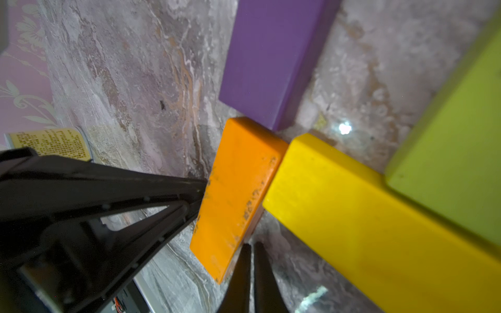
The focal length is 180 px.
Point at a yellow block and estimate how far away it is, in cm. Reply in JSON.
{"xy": [418, 265], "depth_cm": 4.6}
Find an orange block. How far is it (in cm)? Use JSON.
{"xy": [251, 151], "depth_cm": 7.1}
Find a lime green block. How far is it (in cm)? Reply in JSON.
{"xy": [444, 167], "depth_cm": 3.9}
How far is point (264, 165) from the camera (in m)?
0.069
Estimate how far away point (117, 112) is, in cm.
16.8
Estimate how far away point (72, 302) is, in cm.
7.4
